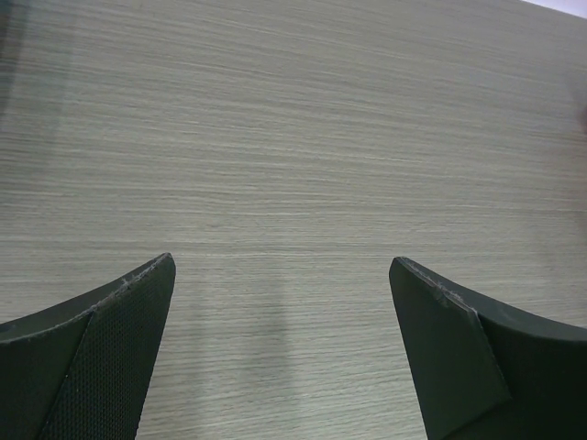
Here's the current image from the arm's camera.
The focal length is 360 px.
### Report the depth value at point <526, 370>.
About 6.9 centimeters

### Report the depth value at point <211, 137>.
About 32.2 centimeters

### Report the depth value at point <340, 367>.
About 27.1 centimeters

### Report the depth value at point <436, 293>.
About 11.0 centimeters

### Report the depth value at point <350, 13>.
About 45.8 centimeters

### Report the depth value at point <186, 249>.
About 27.4 centimeters

